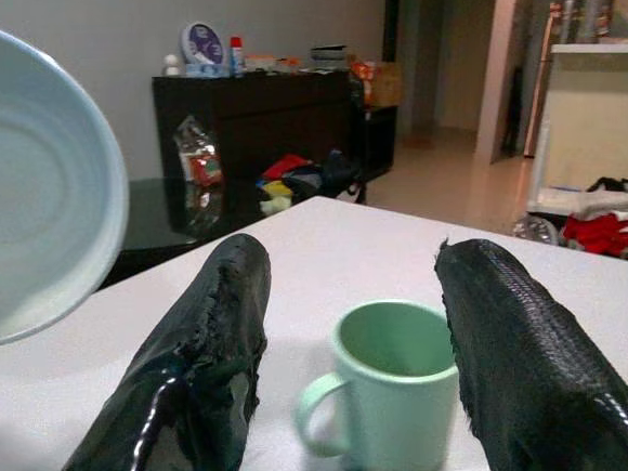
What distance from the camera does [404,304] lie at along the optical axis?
295 mm

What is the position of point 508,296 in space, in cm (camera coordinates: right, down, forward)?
(3.1, 1.0, 7.1)

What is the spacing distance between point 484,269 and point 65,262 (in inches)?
7.87

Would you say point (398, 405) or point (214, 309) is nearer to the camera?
point (214, 309)

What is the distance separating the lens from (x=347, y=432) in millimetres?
268

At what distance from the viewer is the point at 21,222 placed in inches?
8.50

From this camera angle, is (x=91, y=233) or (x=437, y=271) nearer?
(x=437, y=271)

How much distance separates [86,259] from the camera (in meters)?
0.210

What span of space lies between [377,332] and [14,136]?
0.237 metres

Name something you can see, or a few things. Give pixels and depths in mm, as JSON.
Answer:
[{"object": "mug", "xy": [395, 402], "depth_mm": 244}]

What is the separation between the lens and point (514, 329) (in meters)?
0.066

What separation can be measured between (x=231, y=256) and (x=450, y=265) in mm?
42

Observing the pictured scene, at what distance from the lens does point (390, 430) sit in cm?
25.4

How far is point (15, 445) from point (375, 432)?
0.229 metres

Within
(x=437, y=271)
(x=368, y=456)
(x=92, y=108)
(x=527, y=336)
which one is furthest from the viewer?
(x=368, y=456)

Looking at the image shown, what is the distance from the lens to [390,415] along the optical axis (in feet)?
0.818

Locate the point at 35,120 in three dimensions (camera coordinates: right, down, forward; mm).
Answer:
(-129, -53, 206)

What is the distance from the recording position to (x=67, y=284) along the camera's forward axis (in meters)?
0.208
